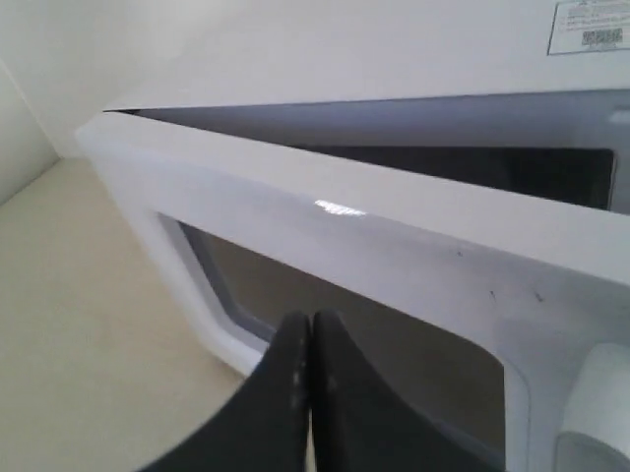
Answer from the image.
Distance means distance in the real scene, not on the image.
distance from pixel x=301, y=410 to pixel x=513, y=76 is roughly 21 centimeters
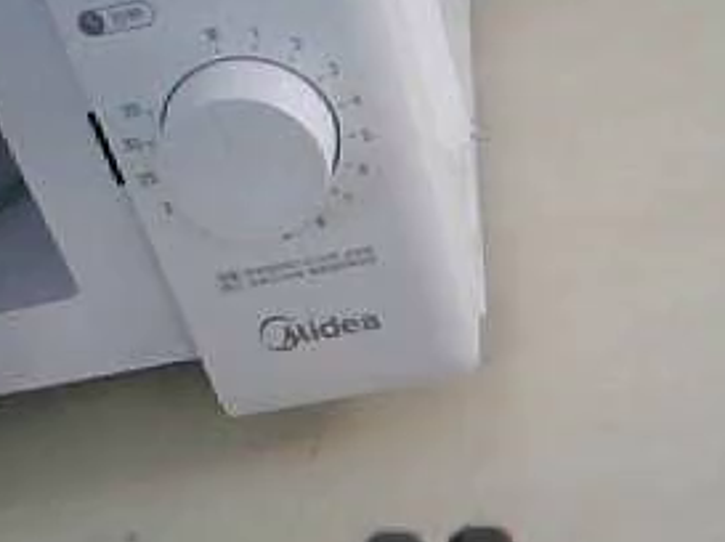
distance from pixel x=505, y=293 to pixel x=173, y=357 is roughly 11 centimeters
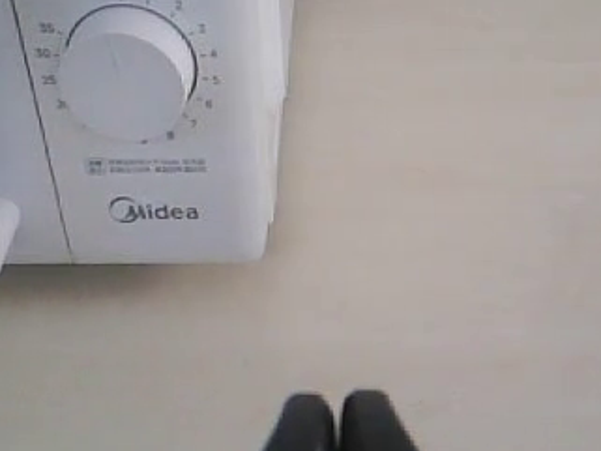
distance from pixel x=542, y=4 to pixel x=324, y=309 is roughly 34 centimeters
